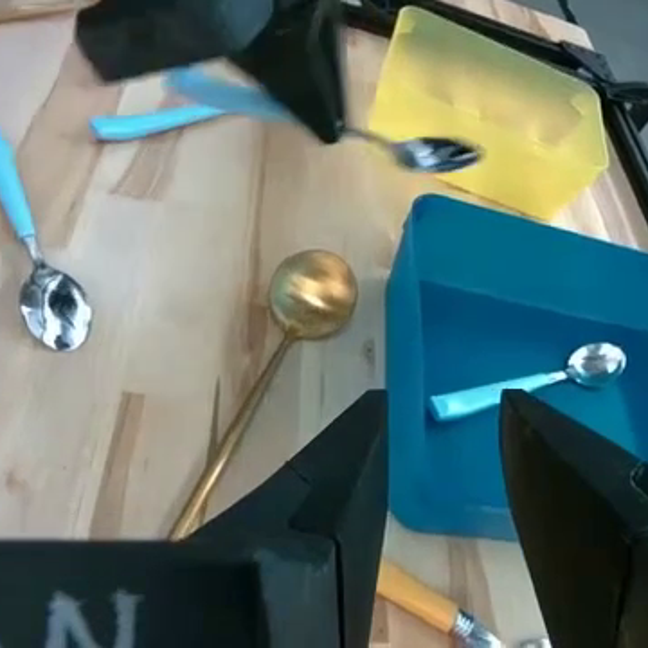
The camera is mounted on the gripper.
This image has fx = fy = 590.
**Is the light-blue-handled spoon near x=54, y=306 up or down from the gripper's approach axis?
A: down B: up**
A

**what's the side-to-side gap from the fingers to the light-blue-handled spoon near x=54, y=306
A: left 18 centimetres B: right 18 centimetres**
A

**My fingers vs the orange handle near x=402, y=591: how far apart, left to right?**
Left 1 centimetre.

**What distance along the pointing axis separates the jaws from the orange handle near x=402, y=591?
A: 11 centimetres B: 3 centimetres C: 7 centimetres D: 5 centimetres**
A

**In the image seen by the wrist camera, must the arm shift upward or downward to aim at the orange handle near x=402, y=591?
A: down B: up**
A

